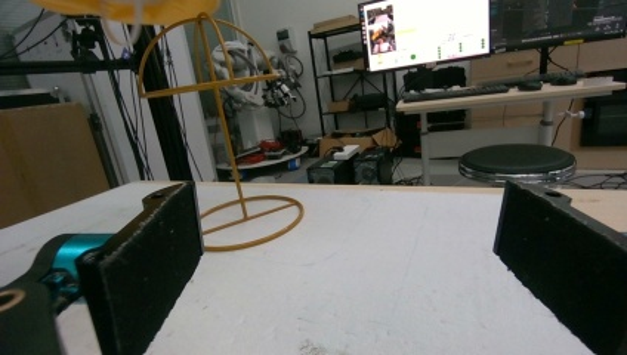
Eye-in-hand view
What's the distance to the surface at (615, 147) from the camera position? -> The depth is 2.01 metres.
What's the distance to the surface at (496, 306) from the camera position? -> The depth is 0.22 metres.
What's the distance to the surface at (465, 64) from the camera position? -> The depth is 2.62 metres.
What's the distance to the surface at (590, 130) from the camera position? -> The depth is 2.01 metres.
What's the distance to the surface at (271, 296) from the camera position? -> The depth is 0.27 metres.
